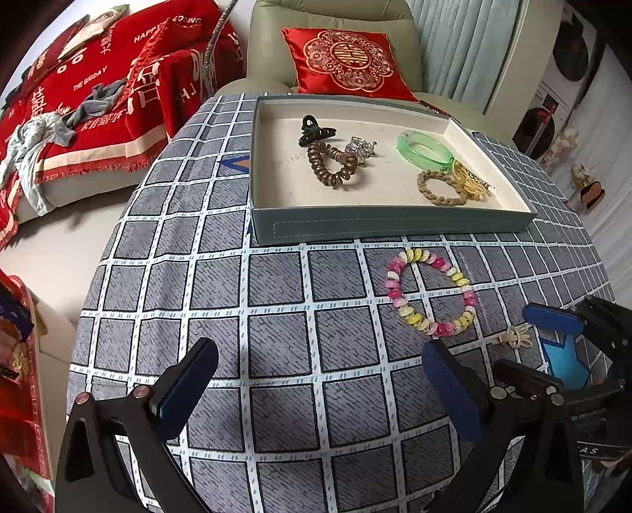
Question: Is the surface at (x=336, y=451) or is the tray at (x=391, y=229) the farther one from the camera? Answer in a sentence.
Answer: From the camera's viewpoint, the farther of the surface at (x=336, y=451) and the tray at (x=391, y=229) is the tray at (x=391, y=229).

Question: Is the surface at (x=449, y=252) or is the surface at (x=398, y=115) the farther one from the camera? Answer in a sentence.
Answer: From the camera's viewpoint, the farther of the surface at (x=449, y=252) and the surface at (x=398, y=115) is the surface at (x=398, y=115).

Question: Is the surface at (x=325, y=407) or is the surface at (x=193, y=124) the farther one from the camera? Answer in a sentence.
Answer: From the camera's viewpoint, the farther of the surface at (x=325, y=407) and the surface at (x=193, y=124) is the surface at (x=193, y=124).

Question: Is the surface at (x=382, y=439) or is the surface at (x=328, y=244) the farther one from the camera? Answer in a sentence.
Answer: From the camera's viewpoint, the farther of the surface at (x=382, y=439) and the surface at (x=328, y=244) is the surface at (x=328, y=244).

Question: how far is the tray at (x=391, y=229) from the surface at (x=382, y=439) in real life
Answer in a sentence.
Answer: distance from the surface at (x=382, y=439) to the tray at (x=391, y=229) is roughly 13.9 cm

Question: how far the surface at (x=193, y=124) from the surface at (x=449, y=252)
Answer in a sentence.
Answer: The segment joining the surface at (x=193, y=124) and the surface at (x=449, y=252) has a length of 33.5 cm.

